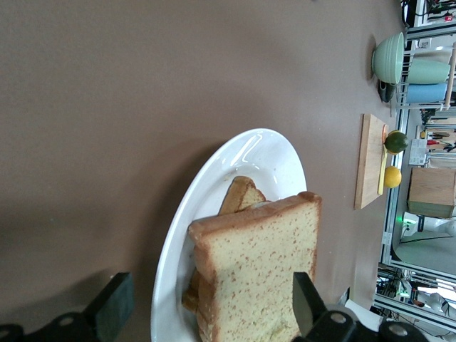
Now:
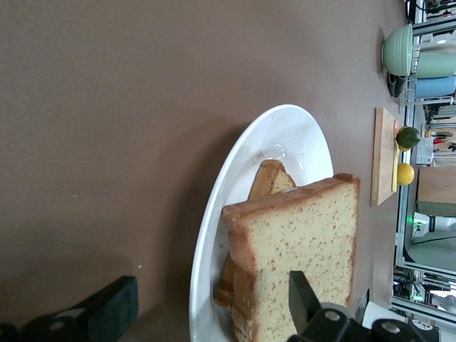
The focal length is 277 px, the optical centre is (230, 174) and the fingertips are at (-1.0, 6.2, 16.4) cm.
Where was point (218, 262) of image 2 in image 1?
[187, 269]
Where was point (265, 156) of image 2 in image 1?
[238, 172]
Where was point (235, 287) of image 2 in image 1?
[200, 294]
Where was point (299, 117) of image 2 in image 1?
[270, 138]
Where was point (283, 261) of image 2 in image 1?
[243, 273]
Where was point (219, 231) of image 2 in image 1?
[186, 244]
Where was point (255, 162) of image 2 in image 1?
[227, 178]
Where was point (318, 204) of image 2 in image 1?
[279, 222]
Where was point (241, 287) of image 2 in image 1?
[204, 295]
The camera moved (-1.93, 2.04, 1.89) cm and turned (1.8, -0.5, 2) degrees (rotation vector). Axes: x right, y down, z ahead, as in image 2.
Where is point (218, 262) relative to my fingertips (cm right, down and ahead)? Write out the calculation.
Same point in image 1: (187, 269)
Lens distortion: small
Corrected for the turn = (187, 269) rotated by (-1.8, 0.5, -2) degrees = (193, 280)
Parallax in x = 193 − 218 = -25 px
Pixels from centre = 193 − 230 = -37 px
Depth = (focal length × move right − pixels from centre × move ahead) ÷ parallax = (277 × (-1.93) − (-37) × 1.89) ÷ (-25) = (-534.61 − (-69.93)) ÷ (-25) = -464.68 ÷ (-25) = 18.6 cm
Right of the camera = (x − centre x) × depth ÷ focal length = (218 − 230) × 18.6 ÷ 277 = -0.8 cm
Down from the camera = (y − centre y) × depth ÷ focal length = (262 − 174) × 18.6 ÷ 277 = 5.9 cm
From the fingertips = (right, down, depth) − fingertips = (-0.8, 5.9, 18.6) − (-1.0, 6.2, 16.4) = (0.2, -0.3, 2.2) cm
Would the fingertips close on that exact spot? no
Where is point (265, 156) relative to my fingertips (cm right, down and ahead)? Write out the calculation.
Same point in image 1: (238, 172)
Lens distortion: small
Corrected for the turn = (238, 172) rotated by (-1.8, 0.5, -2) degrees = (240, 180)
Parallax in x = 240 − 265 = -25 px
Pixels from centre = 240 − 230 = 10 px
Depth = (focal length × move right − pixels from centre × move ahead) ÷ parallax = (277 × (-1.93) − 10 × 1.89) ÷ (-25) = (-534.61 − 18.9) ÷ (-25) = -553.51 ÷ (-25) = 22.1 cm
Right of the camera = (x − centre x) × depth ÷ focal length = (265 − 230) × 22.1 ÷ 277 = 2.8 cm
Down from the camera = (y − centre y) × depth ÷ focal length = (156 − 174) × 22.1 ÷ 277 = -1.4 cm
From the fingertips = (right, down, depth) − fingertips = (2.8, -1.4, 22.1) − (-1.0, 6.2, 16.4) = (3.8, -7.6, 5.7) cm
Would the fingertips close on that exact spot? no
